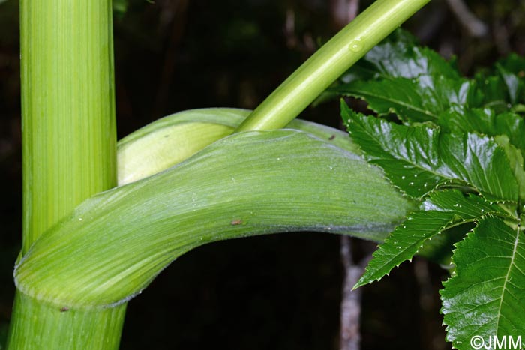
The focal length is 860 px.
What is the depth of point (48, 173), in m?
0.221
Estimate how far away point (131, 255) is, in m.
0.221
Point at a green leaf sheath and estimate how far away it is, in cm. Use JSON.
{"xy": [207, 214], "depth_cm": 22.5}
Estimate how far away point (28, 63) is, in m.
0.221
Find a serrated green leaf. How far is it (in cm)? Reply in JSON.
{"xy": [433, 157], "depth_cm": 24.0}
